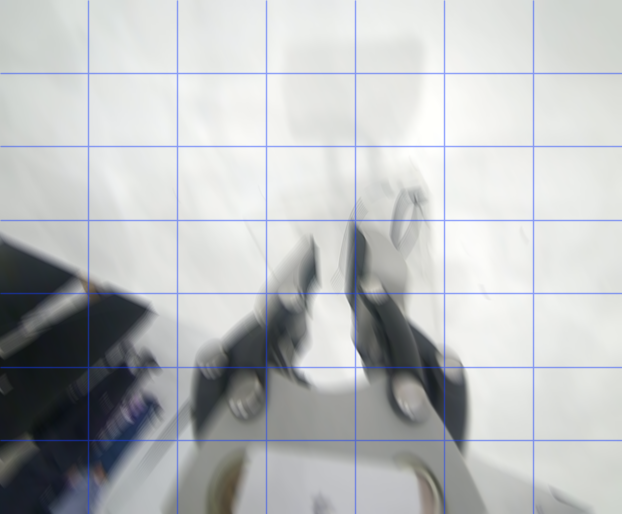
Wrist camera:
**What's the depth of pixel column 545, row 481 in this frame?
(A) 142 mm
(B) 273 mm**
B

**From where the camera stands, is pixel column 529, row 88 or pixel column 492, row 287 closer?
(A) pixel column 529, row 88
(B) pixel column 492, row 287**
A

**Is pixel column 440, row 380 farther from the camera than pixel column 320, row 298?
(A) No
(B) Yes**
A

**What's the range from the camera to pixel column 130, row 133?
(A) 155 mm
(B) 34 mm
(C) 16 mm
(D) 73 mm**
A

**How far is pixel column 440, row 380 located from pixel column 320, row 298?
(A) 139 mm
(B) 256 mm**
A

